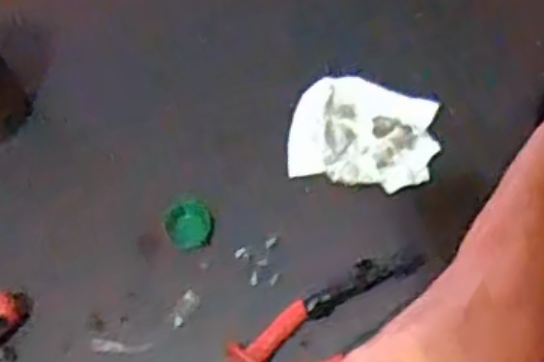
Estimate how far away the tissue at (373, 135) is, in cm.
60.7
